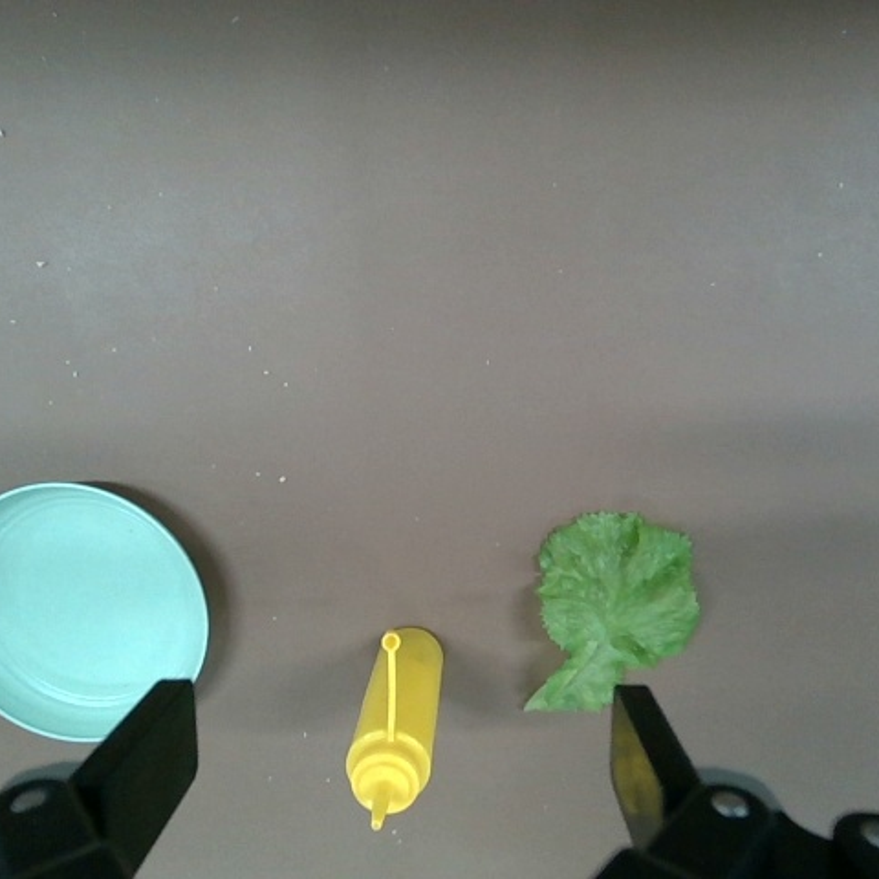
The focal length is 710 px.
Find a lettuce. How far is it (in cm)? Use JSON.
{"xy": [621, 608], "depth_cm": 50.5}
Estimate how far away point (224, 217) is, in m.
0.480
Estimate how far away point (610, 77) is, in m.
0.457
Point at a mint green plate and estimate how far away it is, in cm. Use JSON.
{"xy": [72, 605], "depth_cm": 52.7}
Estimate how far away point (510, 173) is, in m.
0.469
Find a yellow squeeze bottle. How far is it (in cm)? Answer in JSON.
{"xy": [389, 759], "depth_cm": 38.2}
